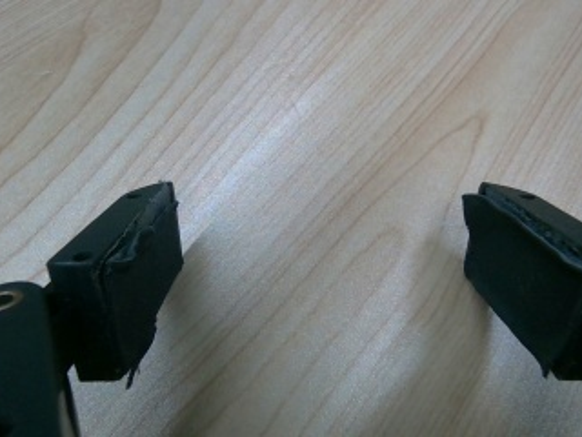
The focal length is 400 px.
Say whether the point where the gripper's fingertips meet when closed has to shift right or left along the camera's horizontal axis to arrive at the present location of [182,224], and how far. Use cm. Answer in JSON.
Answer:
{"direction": "left", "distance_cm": 4.1}

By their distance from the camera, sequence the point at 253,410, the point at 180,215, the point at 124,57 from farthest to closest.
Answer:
the point at 124,57 → the point at 180,215 → the point at 253,410

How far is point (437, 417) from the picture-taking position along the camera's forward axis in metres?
0.087

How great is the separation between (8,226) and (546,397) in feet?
0.469

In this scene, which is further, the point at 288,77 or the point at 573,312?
the point at 288,77

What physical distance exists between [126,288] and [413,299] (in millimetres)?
67

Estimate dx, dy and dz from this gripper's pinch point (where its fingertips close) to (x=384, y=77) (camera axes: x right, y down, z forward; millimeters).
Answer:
(20, -48, 18)

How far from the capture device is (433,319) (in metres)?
0.097

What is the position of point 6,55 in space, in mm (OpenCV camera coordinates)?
(-97, -56, 135)

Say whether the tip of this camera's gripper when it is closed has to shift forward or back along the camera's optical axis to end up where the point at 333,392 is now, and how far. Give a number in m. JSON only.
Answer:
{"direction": "back", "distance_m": 0.022}

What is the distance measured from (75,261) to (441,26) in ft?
0.453

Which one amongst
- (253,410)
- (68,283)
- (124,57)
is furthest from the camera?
(124,57)

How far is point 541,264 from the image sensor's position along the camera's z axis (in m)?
0.071

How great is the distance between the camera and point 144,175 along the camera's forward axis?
0.378 feet

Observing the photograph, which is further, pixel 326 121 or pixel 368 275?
pixel 326 121

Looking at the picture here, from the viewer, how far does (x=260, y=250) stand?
10.5 centimetres

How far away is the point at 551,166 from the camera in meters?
0.115

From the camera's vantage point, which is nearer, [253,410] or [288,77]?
[253,410]

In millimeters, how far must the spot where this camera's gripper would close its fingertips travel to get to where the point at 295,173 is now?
18

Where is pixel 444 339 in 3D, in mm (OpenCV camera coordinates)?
(37, 29, 95)

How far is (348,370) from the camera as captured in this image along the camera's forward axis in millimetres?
92

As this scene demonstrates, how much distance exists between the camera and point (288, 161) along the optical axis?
11.6 centimetres

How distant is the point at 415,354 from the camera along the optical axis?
3.67 inches

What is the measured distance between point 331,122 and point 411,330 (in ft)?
0.213

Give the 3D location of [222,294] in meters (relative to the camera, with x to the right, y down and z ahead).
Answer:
(-0.017, 0.019, 0.100)

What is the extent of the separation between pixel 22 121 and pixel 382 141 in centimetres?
11.2
